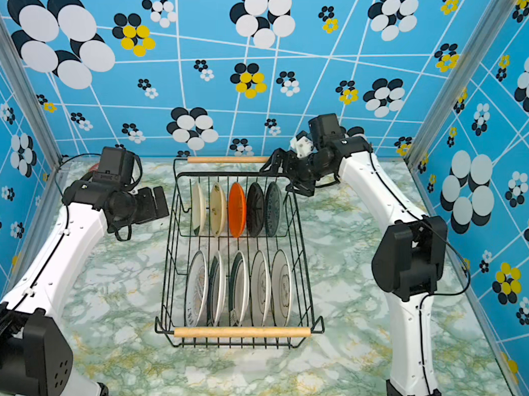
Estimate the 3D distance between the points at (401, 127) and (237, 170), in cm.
53.1
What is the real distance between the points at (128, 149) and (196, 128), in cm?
24.8
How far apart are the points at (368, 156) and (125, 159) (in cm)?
45.1
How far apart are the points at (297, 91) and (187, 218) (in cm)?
48.8
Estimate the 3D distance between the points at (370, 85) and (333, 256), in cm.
49.8
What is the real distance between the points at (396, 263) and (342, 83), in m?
0.64
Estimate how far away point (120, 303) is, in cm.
92.1
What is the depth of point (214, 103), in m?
1.11
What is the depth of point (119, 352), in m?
0.85
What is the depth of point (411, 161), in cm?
123.7
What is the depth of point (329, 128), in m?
0.80
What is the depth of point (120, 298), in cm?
92.5
